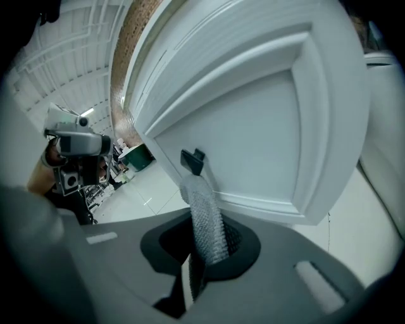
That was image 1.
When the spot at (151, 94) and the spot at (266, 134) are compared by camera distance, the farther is the spot at (151, 94).
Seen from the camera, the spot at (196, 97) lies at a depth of 6.9cm.
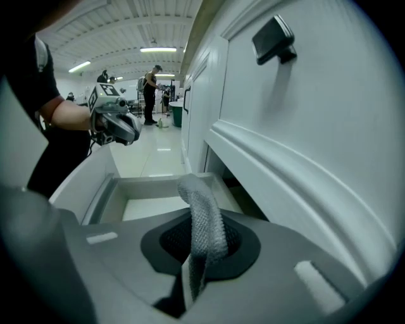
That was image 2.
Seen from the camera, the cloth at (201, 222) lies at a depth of 7.7cm.
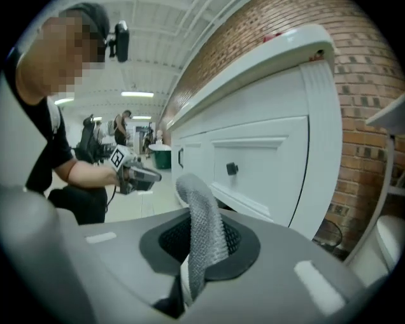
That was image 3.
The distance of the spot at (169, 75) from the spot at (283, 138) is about 371.2cm.
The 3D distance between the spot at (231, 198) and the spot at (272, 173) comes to 13.6cm.
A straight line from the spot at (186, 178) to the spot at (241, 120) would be 18.2cm long.
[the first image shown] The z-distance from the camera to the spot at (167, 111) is 9.2cm.
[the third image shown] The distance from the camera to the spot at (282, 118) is 12.3cm.
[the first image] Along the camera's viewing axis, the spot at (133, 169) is 223.6cm out.
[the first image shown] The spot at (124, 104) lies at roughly 54.0cm from the camera.
